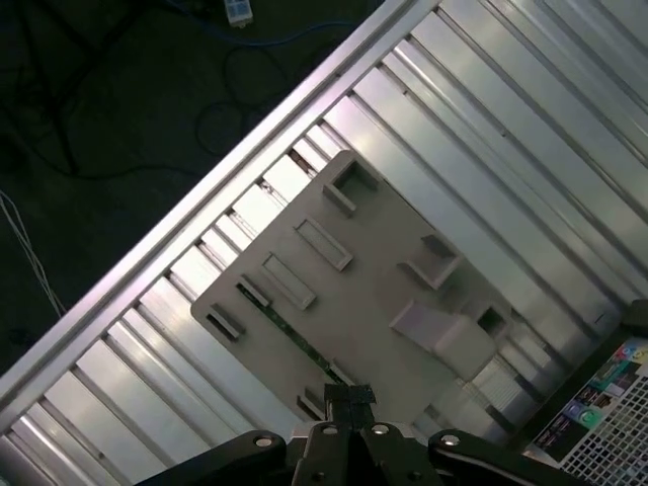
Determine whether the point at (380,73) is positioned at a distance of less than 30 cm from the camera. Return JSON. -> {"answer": false}
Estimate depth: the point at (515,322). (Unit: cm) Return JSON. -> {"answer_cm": 37.5}
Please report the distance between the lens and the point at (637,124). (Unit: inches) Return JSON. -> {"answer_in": 15.2}
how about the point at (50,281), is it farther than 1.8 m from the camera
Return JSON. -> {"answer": false}
